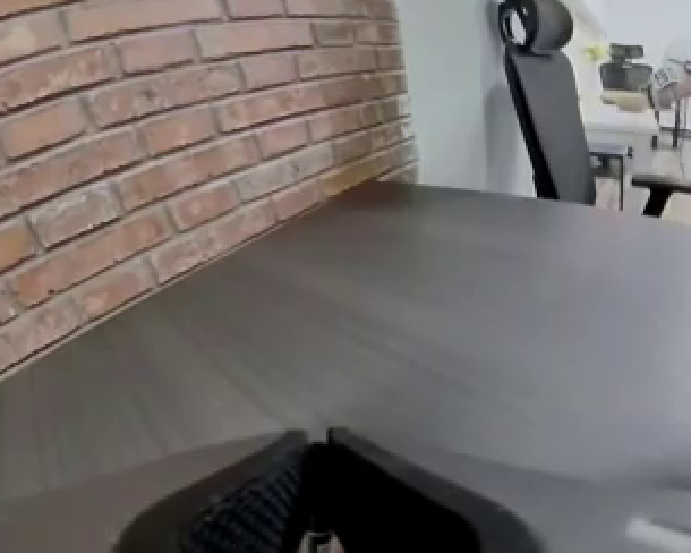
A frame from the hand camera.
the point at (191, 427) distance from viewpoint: 25.3 cm
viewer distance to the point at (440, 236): 47.8 cm
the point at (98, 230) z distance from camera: 37.9 cm
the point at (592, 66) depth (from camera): 137.4 cm
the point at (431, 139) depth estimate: 83.8 cm
